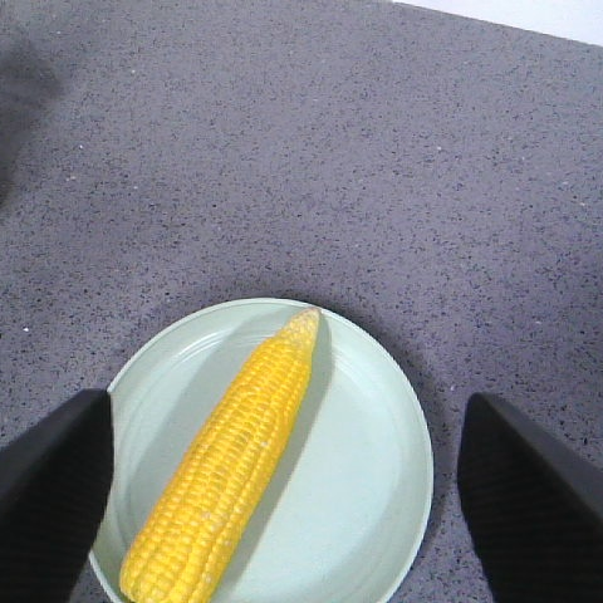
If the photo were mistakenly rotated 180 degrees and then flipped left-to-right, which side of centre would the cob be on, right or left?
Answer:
left
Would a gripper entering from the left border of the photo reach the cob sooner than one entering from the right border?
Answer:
yes
